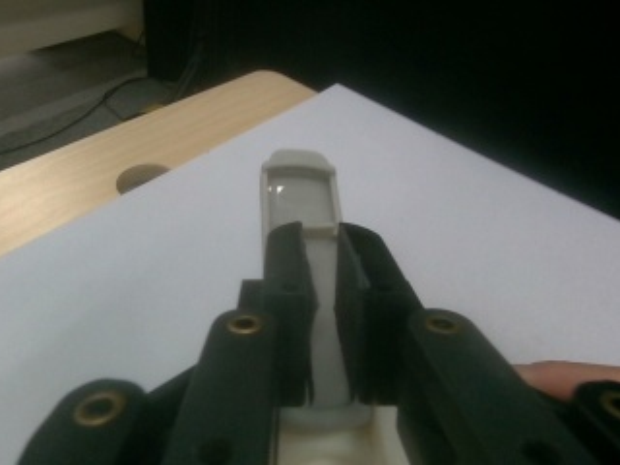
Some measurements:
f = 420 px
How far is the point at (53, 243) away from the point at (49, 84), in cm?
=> It's about 168.2 cm.
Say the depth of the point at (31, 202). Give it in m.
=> Somewhere near 0.308 m.
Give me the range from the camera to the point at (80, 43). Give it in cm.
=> I'd say 182.8 cm.
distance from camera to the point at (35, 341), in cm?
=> Maybe 21.4 cm.
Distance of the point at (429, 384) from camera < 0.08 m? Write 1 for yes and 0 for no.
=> 1
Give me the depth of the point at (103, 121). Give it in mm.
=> Looks like 1499 mm.
